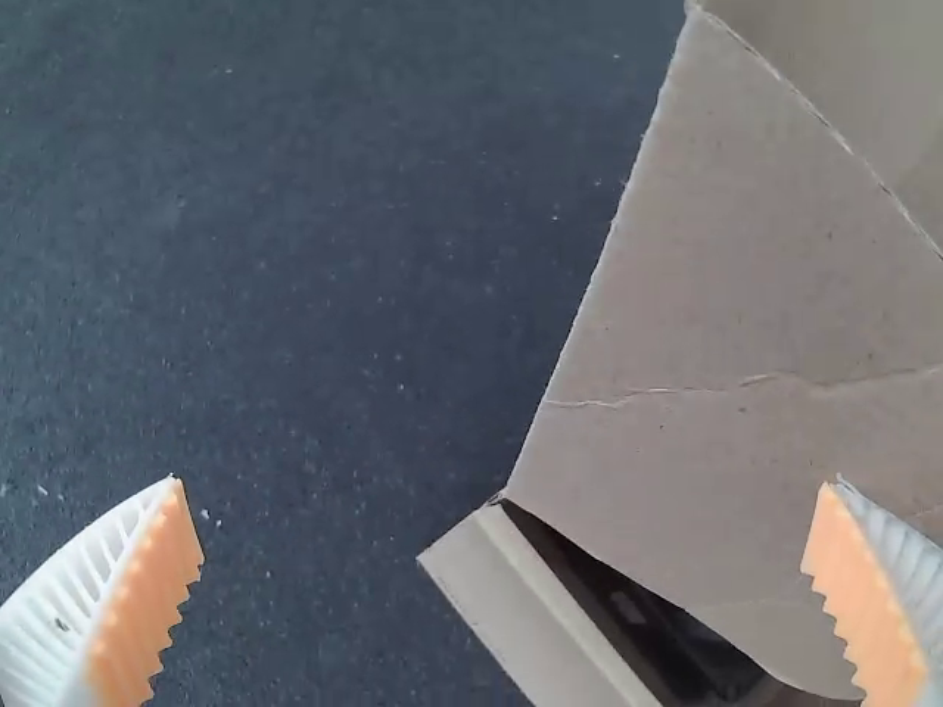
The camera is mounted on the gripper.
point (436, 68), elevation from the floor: 0.0 centimetres
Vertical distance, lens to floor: 25.3 centimetres
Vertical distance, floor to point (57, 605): 14.3 centimetres
